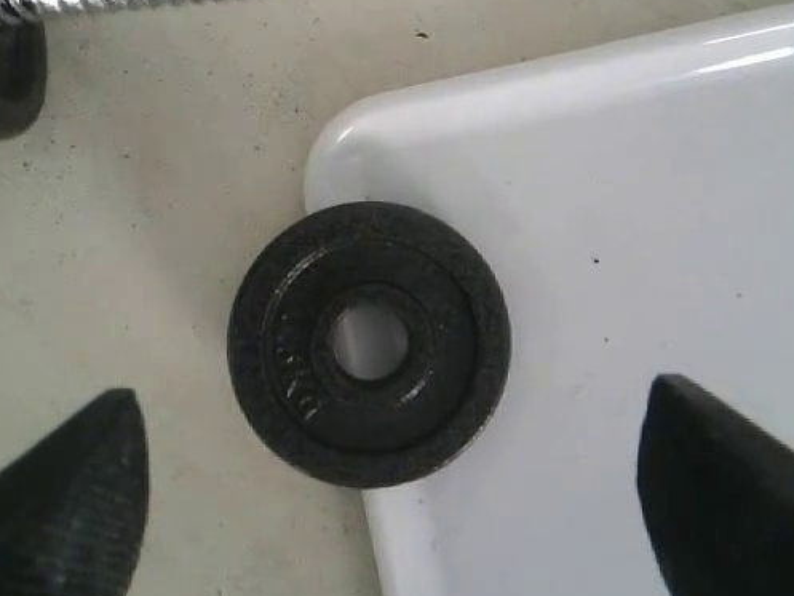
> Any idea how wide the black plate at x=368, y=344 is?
0.089 meters
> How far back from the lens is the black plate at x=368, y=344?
0.259 meters
